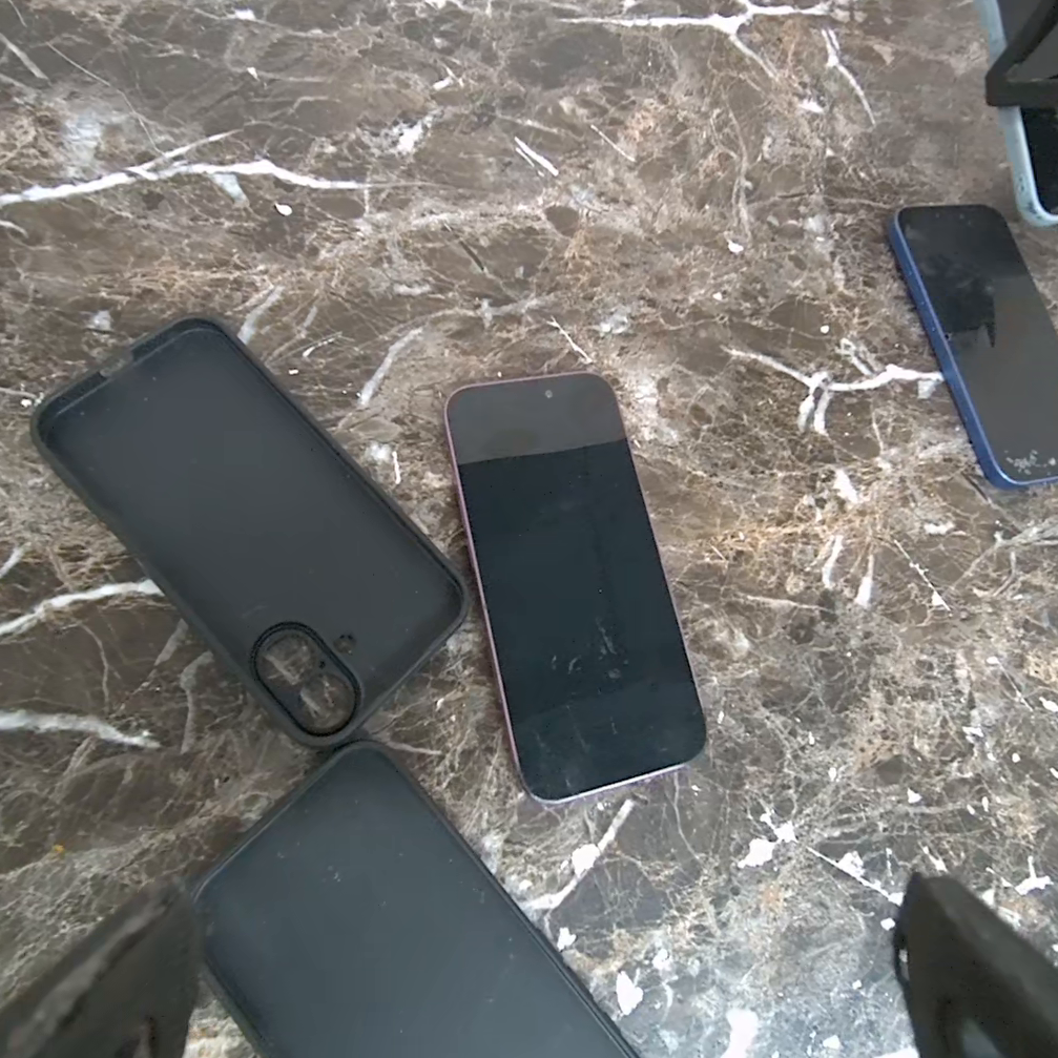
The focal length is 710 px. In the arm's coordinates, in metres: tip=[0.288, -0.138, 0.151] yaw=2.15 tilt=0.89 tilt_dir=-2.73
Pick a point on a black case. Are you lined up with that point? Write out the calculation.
Black case: at (423, 983)
Going straight down, the gripper lands at: (448, 887)
Offset right in the image: about -0.006 m
Offset up in the image: about -0.024 m
Image right, in the arm's axes = (cos(yaw), sin(yaw)) = (cos(2.15), sin(2.15)) = (-0.547, 0.837)
Image up, in the arm's axes = (-sin(yaw), cos(yaw)) = (-0.837, -0.547)
Move = offset right * image right + offset up * image up = -0.006 * (-0.547, 0.837) + (-0.024) * (-0.837, -0.547) = (0.023, 0.008) m
New position = tip + move = (0.288, -0.138) + (0.023, 0.008) = (0.311, -0.130) m
Length of the move = sqrt(0.023^2 + 0.008^2) = 0.024 m
Lined up (within 0.02 m)? 0.024 >= 0.02, so no
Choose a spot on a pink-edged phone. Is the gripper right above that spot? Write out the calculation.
Pink-edged phone: at (571, 593)
Going straight down, the gripper lands at: (448, 887)
Offset right in the image: about 0.039 m
Offset up in the image: about 0.090 m
Image right, in the arm's axes = (cos(yaw), sin(yaw)) = (cos(2.15), sin(2.15)) = (-0.547, 0.837)
Image up, in the arm's axes = (-sin(yaw), cos(yaw)) = (-0.837, -0.547)
Move = offset right * image right + offset up * image up = 0.039 * (-0.547, 0.837) + 0.090 * (-0.837, -0.547) = (-0.097, -0.017) m
New position = tip + move = (0.288, -0.138) + (-0.097, -0.017) = (0.191, -0.155) m
Length of the move = sqrt((-0.097)^2 + (-0.017)^2) = 0.098 m
Lined up (within 0.02 m)? 0.098 >= 0.02, so no
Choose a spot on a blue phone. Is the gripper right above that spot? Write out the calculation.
Blue phone: at (996, 346)
Going straight down, the gripper lands at: (448, 887)
Offset right in the image: about 0.255 m
Offset up in the image: about 0.222 m
Image right, in the arm's axes = (cos(yaw), sin(yaw)) = (cos(2.15), sin(2.15)) = (-0.547, 0.837)
Image up, in the arm's axes = (-sin(yaw), cos(yaw)) = (-0.837, -0.547)
Move = offset right * image right + offset up * image up = 0.255 * (-0.547, 0.837) + 0.222 * (-0.837, -0.547) = (-0.325, 0.092) m
New position = tip + move = (0.288, -0.138) + (-0.325, 0.092) = (-0.037, -0.046) m
Length of the move = sqrt((-0.325)^2 + 0.092^2) = 0.338 m
Lined up (within 0.02 m)? 0.338 >= 0.02, so no
